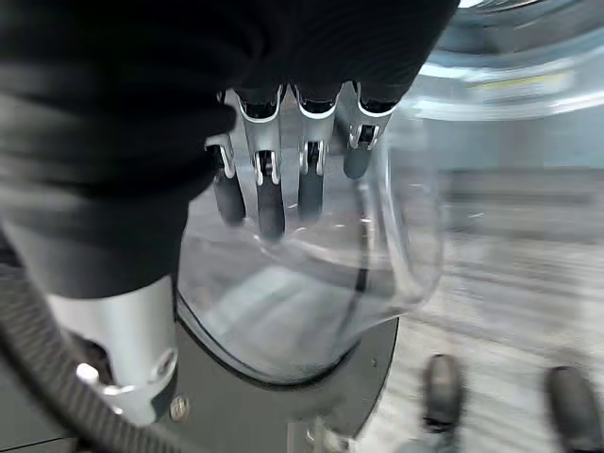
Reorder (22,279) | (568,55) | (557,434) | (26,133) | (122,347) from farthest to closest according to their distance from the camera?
(557,434)
(568,55)
(22,279)
(122,347)
(26,133)

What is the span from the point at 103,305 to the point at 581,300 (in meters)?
0.684

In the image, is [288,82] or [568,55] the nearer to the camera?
[288,82]

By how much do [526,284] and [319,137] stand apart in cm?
58.5

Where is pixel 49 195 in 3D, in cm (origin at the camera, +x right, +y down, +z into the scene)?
(-4.2, -0.8, 5.2)

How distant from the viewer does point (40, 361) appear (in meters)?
0.151

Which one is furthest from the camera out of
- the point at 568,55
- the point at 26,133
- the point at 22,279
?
the point at 568,55

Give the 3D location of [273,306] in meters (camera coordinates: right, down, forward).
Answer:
(-0.013, 0.056, 0.252)

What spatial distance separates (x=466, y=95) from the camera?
1.316 feet

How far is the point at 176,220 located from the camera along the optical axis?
66mm

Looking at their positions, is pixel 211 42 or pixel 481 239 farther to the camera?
pixel 481 239

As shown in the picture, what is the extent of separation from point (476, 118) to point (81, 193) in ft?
1.707

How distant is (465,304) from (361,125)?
58.7cm

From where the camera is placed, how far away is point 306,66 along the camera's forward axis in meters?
0.072

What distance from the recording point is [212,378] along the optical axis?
0.195 m

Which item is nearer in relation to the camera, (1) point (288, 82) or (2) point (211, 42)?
(2) point (211, 42)

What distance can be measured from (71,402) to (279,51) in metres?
0.186

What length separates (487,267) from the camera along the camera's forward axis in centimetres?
57.3

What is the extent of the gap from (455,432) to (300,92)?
2.268ft

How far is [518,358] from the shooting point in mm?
527

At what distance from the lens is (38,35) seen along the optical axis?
0.039 m

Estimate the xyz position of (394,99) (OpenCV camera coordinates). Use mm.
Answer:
(39, -52, 109)

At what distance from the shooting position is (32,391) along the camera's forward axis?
14.4 centimetres
